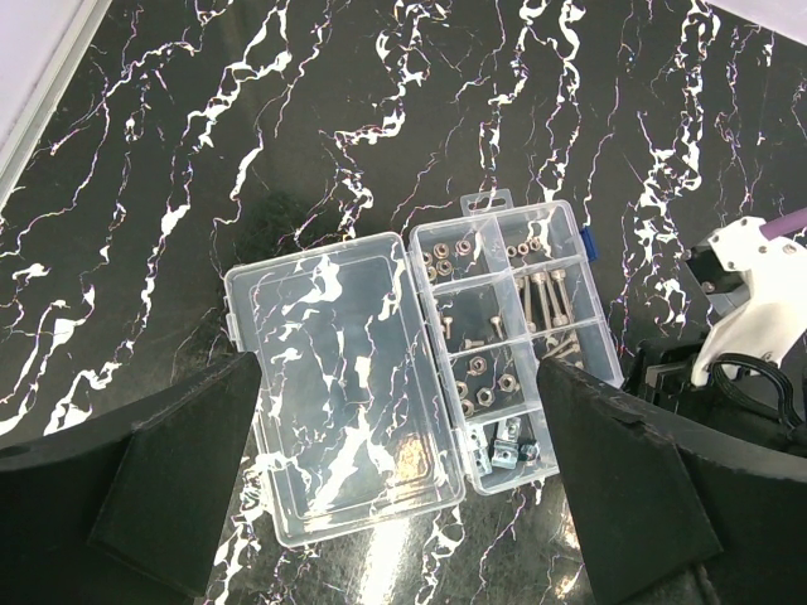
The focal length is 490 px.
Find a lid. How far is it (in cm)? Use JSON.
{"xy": [354, 429], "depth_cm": 36.7}
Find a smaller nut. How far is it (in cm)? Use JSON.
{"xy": [486, 397], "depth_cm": 38.6}
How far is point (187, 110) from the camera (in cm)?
38.9
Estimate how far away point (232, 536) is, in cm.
34.0
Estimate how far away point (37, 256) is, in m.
0.350
